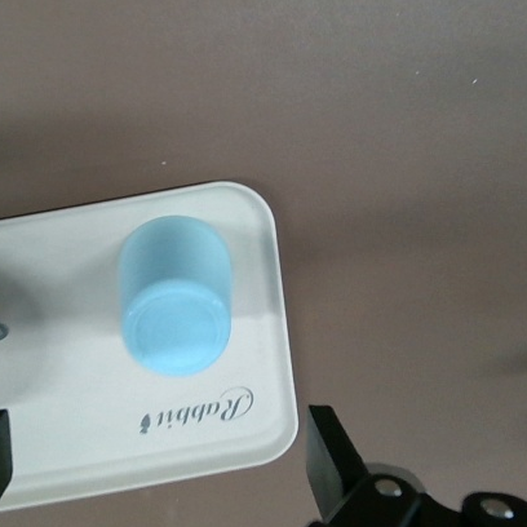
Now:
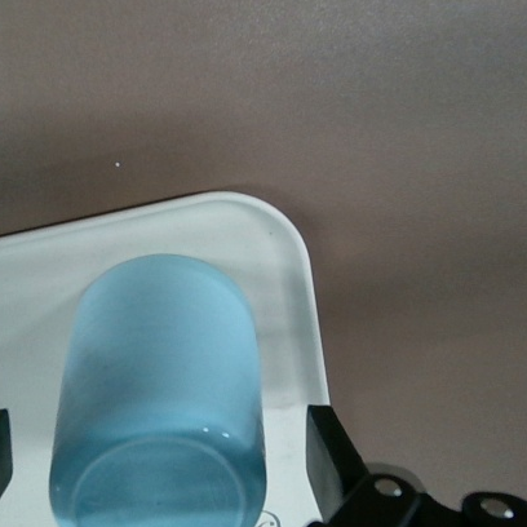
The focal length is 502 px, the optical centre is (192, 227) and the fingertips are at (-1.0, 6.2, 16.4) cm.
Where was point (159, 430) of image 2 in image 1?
[176, 293]
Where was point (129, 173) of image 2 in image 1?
[165, 167]
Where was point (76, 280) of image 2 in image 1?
[126, 231]
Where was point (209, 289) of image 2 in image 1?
[207, 236]
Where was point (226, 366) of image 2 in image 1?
[214, 270]
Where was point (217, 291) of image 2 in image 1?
[211, 237]
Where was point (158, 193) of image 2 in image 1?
[182, 180]
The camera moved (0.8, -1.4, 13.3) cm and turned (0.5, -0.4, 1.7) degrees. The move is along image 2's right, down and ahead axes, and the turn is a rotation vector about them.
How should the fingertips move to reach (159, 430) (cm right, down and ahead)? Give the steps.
In image 1: (176, 293)
Lens distortion: small
Without the rotation = (176, 293) rotated by (-0.5, 0.4, -1.7) degrees = (182, 298)
Disparity in y = 298 - 430 = -132 px
Pixels from centre = 298 - 227 = 71 px
Depth = (focal length · move down - pixels from centre · move ahead) / disparity = (502 · (-1.4) - 71 · 13.3) / (-132) = (-702.8 - 944.3) / (-132) = -1647.1 / (-132) = 12.5 cm
Right of the camera = (x - centre x) · depth / focal length = (159 - 192) · 12.5 / 502 = -0.8 cm
Down from the camera = (y - centre y) · depth / focal length = (430 - 227) · 12.5 / 502 = 5.1 cm
Offset = (right, down, depth) - fingertips = (-0.8, 5.1, 12.5) - (-1.0, 6.2, 16.4) = (0.2, -1.1, -3.9) cm
Would closing now pinch that exact spot? maybe
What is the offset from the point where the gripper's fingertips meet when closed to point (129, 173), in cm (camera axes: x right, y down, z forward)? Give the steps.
In image 1: (165, 167)
Lens distortion: small
Without the rotation = (165, 167) rotated by (-0.5, 0.4, -1.7) degrees = (167, 172)
Disparity in x = 167 - 129 = 38 px
Pixels from centre = 167 - 192 = -25 px
Depth = (focal length · move right - pixels from centre · move ahead) / disparity = (502 · 0.8 - (-25) · 13.3) / 38 = (401.6 - (-332.5)) / 38 = 734.1 / 38 = 19.3 cm
Right of the camera = (x - centre x) · depth / focal length = (129 - 192) · 19.3 / 502 = -2.4 cm
Down from the camera = (y - centre y) · depth / focal length = (173 - 227) · 19.3 / 502 = -2.1 cm
Offset = (right, down, depth) - fingertips = (-2.4, -2.1, 19.3) - (-1.0, 6.2, 16.4) = (-1.4, -8.3, 2.9) cm
Would closing now pinch that exact spot? no
